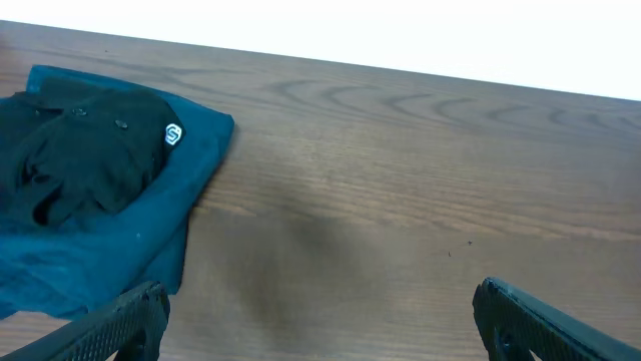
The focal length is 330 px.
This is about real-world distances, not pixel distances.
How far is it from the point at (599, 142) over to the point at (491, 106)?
20.8 cm.
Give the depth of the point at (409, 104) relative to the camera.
58.7 cm.
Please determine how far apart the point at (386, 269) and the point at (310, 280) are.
9.5 cm.
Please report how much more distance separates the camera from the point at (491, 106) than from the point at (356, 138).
9.5 cm.
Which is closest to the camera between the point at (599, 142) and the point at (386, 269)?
The point at (386, 269).
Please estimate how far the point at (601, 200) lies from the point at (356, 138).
40.7 cm.
